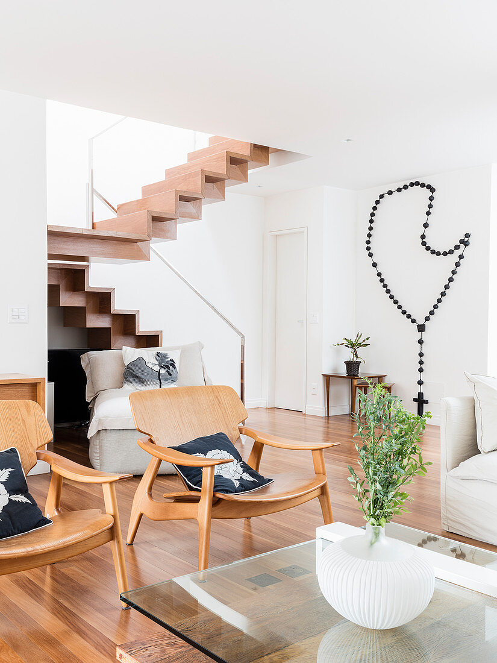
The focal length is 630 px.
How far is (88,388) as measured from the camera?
4910mm

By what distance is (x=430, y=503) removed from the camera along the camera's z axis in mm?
3771

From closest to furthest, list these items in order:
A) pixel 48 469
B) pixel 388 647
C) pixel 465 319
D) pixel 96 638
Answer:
pixel 388 647 < pixel 96 638 < pixel 48 469 < pixel 465 319

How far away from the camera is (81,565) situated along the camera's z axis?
282cm

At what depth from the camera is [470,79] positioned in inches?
154

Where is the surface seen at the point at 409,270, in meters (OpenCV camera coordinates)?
(1.72, -0.66, 6.73)

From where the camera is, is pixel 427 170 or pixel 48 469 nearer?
pixel 48 469

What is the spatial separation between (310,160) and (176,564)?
4224 mm

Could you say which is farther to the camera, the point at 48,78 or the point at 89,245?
the point at 89,245

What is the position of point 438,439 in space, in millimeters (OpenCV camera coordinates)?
(1761, 998, 5824)

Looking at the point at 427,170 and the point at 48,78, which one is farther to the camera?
the point at 427,170

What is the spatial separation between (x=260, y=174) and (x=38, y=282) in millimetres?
2867

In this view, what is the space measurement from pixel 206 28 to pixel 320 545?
2.58 meters

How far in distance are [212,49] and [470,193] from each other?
356 cm

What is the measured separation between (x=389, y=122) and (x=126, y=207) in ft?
8.57

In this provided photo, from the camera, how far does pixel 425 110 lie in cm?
451

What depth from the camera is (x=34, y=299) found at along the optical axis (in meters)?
4.48

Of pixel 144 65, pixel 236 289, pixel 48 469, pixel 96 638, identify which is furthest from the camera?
pixel 236 289

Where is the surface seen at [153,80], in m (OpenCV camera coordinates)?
(-0.59, -1.57, 3.93)

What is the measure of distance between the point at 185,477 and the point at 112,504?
0.49 m

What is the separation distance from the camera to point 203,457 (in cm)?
278

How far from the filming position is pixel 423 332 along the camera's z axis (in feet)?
21.6

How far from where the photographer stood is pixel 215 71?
3.78 m
